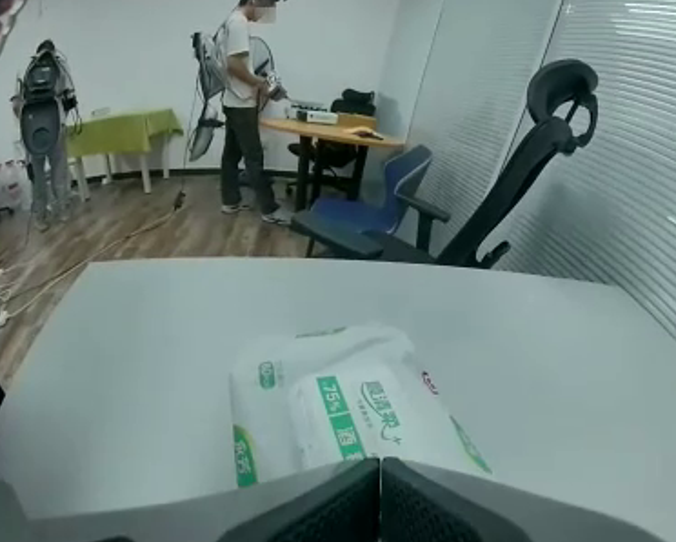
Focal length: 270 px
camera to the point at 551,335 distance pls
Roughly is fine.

Maybe 0.27 metres.

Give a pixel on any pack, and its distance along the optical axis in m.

338,393, 0.14 metres

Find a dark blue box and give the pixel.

I can't answer that: there isn't a dark blue box in the photo.

